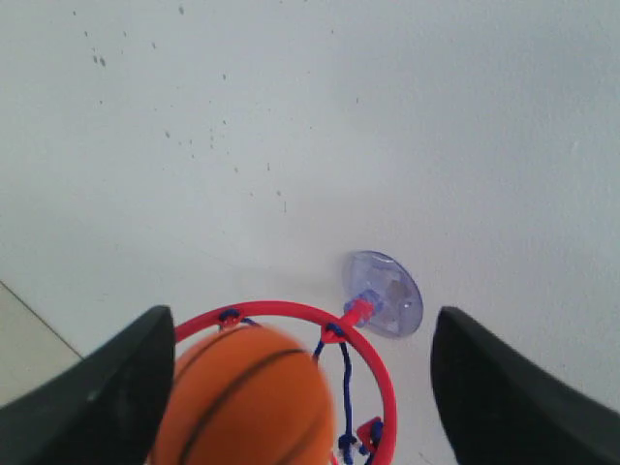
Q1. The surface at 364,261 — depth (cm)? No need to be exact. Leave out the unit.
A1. 21

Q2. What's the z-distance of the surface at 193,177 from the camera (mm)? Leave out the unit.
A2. 281

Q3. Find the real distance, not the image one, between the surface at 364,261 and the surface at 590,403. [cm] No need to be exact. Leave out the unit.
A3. 13

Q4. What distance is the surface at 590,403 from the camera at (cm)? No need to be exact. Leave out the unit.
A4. 8

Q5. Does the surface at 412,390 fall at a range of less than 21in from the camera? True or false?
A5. true

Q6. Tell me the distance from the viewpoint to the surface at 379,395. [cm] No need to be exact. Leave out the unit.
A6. 23

